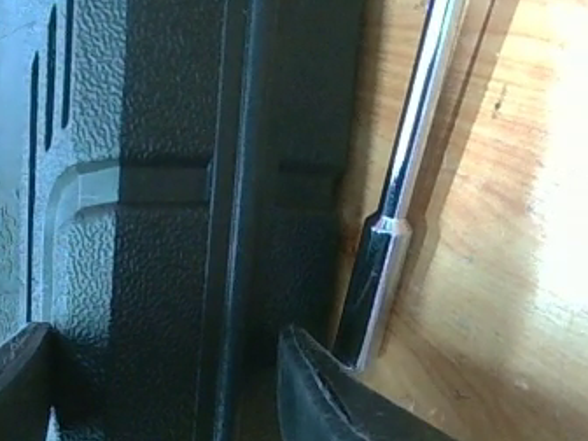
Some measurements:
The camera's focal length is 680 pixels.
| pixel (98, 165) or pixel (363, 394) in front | pixel (363, 394) |
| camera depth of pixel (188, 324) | 13 cm |
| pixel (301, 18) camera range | 14 cm |
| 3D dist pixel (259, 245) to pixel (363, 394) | 4 cm |
